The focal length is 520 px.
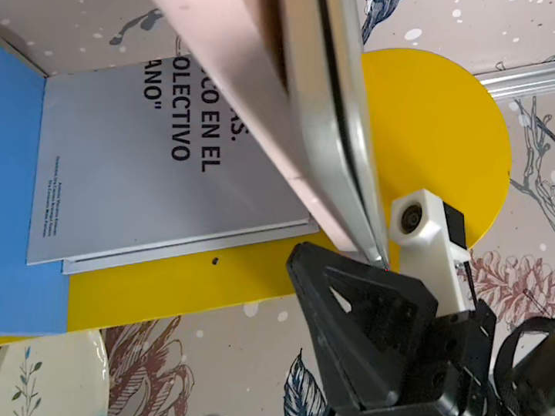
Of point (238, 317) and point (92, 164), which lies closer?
point (92, 164)

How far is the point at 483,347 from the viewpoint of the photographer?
0.265 metres

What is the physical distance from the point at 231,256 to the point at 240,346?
0.401 metres

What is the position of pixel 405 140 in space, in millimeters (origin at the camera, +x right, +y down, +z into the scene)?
(117, -58, 457)

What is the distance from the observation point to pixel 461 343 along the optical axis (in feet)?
0.863

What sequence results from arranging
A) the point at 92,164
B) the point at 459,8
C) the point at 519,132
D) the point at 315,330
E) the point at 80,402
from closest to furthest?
the point at 315,330
the point at 92,164
the point at 459,8
the point at 80,402
the point at 519,132

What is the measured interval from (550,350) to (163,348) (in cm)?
67.1

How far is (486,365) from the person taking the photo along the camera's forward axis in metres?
0.262

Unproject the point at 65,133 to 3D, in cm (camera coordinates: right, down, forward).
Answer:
(-17.1, -6.1, 47.8)

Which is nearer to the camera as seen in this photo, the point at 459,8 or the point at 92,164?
the point at 92,164

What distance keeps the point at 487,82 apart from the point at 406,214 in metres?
0.589

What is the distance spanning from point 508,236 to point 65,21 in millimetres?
681

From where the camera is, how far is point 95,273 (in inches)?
19.49

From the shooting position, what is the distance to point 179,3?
0.075m

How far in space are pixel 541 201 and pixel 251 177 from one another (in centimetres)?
55.0

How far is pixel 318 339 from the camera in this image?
0.876ft

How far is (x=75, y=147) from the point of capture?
0.471m

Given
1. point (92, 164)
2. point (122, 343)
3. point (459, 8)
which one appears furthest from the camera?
point (122, 343)

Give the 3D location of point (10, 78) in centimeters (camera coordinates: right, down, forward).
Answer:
(-20.4, -9.9, 45.6)

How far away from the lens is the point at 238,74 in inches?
3.61

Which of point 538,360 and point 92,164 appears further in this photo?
point 92,164

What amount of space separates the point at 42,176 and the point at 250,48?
0.425 metres

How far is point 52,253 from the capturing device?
1.475 feet
